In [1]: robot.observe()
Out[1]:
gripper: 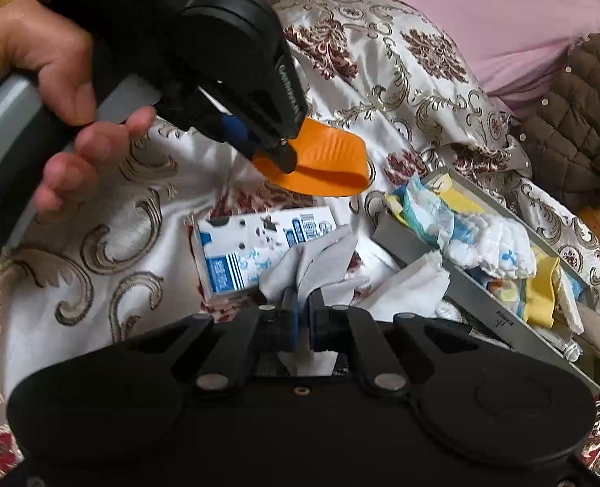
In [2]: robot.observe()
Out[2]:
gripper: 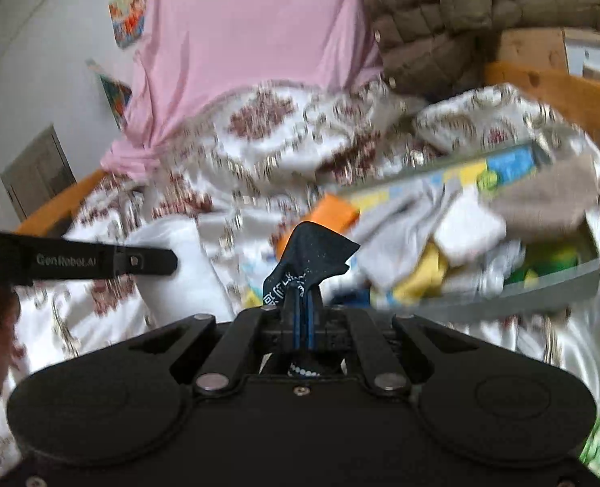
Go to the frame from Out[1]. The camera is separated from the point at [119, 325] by 141mm.
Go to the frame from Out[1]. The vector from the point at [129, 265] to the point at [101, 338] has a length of 48mm.
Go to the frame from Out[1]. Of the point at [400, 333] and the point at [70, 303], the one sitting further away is the point at [70, 303].
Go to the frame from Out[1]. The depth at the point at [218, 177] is 240mm.
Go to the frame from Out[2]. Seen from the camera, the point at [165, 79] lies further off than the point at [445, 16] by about 436mm.
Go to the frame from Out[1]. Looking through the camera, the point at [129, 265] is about 160mm away.
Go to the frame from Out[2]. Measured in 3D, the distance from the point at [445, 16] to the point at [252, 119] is 463mm.
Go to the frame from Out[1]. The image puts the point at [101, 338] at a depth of 130mm.
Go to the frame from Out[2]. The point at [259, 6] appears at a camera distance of 711mm.
